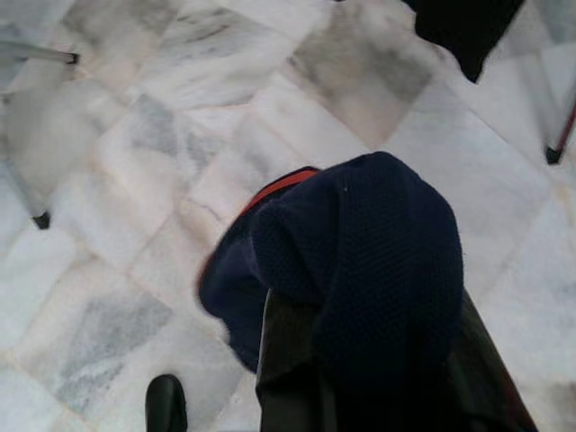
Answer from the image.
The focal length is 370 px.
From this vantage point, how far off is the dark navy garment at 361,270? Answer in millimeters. 56 millimeters
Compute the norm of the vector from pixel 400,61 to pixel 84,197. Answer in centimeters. 78 centimeters
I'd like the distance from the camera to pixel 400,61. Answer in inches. 33 inches
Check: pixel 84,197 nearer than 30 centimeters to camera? no
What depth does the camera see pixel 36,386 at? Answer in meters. 0.68 meters
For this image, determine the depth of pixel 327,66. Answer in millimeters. 850 millimeters
